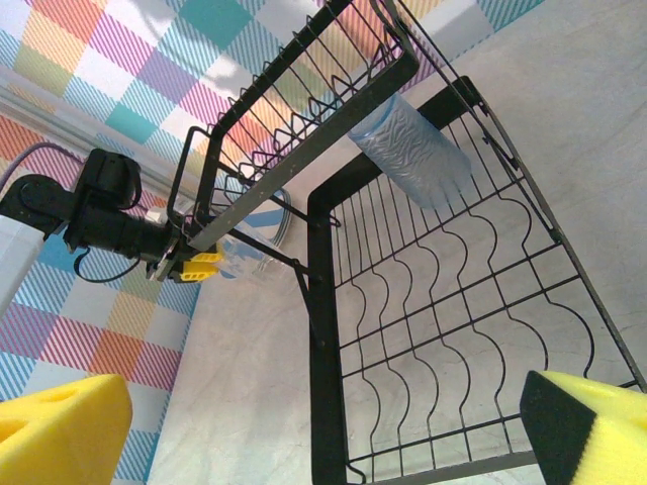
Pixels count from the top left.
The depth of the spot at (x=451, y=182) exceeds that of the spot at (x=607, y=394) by 38.5 cm.
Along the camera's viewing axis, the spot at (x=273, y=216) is 76.2 cm out.
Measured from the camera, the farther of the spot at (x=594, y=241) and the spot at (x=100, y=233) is the spot at (x=100, y=233).
